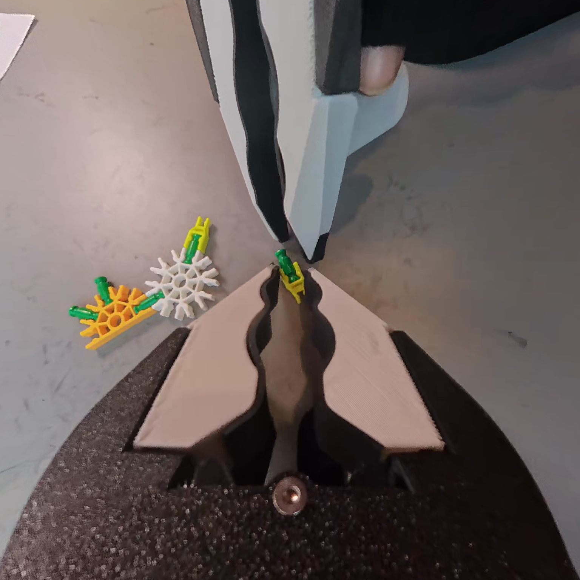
> Would you say the point at <454, 198> sits under 100 mm away from the camera? (Y/N)
N
> How far into the scene is the point at <346, 74>, counting from the camera? [mm] Digits only.
89
> Looking at this photo, is the point at <561, 333> or the point at <205, 85> farther from where the picture was taken?
point at <205, 85>
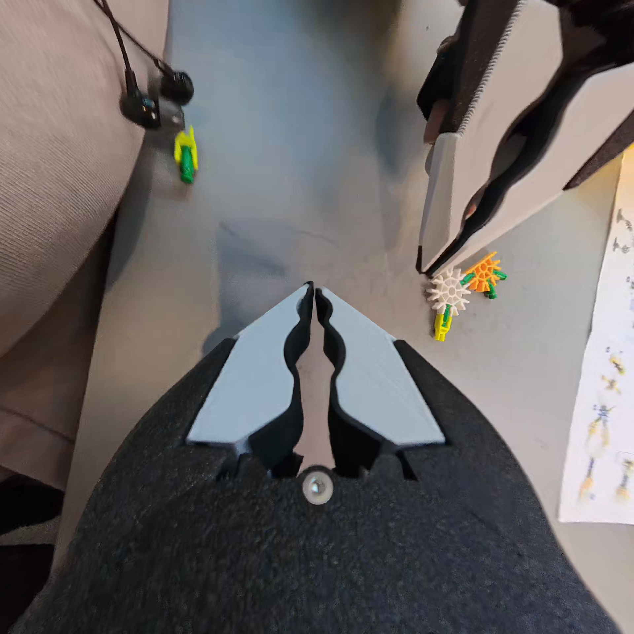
> Would you say the yellow clip seen at <184, 141> sits under 200 mm away from the camera? (Y/N)
Y
> How far into the scene is the white connector seen at <449, 291>, counting from the camera? [mm] Digits only.
203
> Looking at this photo, is the earbuds seen at <141, 110> or the printed instruction sheet seen at <610, 343> farther from where the picture was taken?
printed instruction sheet
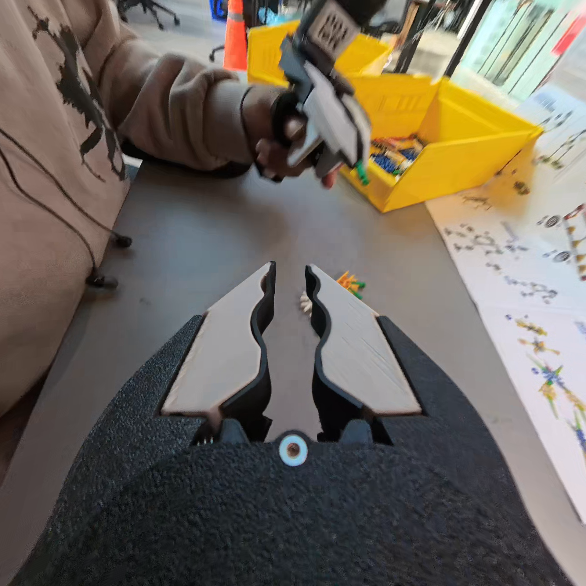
> Would you say the point at <138, 417> sits under 100 mm away from the camera? (Y/N)
Y
> How far into the scene is the white printed sheet seen at <523, 285>, counting from the camera? [mm] Digits only.
320
> Looking at this photo, is the yellow bin seen at <469, 158> or the point at <92, 10> farther from where the picture was taken?
yellow bin seen at <469, 158>
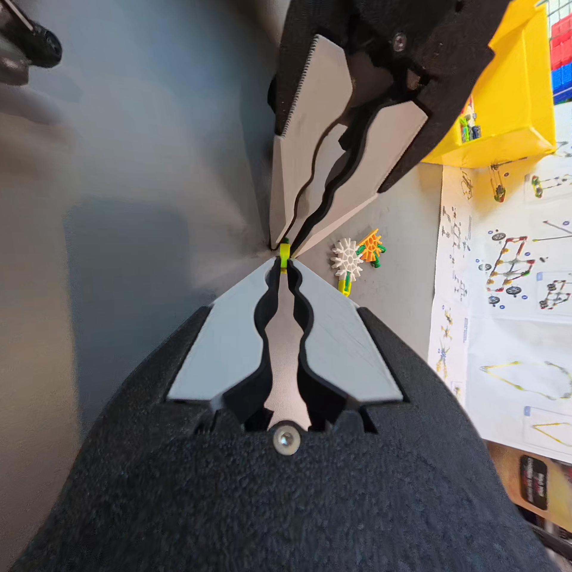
> Would you say the point at <490, 296> sits under 200 mm away from the camera? (Y/N)
N
> How far into the scene is the point at <555, 222>, counting from the camera? [mm] Digits only.
369
> Looking at this photo, is the point at <552, 181> or the point at <70, 339> farther from where the picture was taken?
point at <552, 181>
